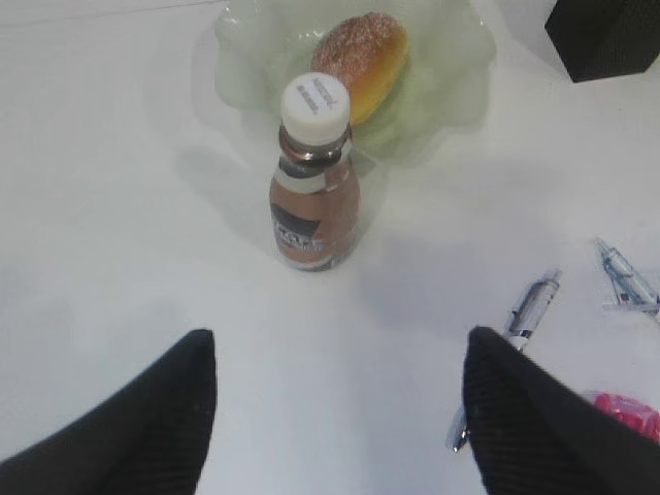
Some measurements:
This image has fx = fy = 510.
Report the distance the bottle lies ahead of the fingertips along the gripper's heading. About 16.3 cm
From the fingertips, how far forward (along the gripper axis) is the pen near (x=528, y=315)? About 20.9 cm
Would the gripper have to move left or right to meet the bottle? Left
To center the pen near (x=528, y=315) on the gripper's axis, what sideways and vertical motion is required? Right 13.4 cm, down 10.9 cm
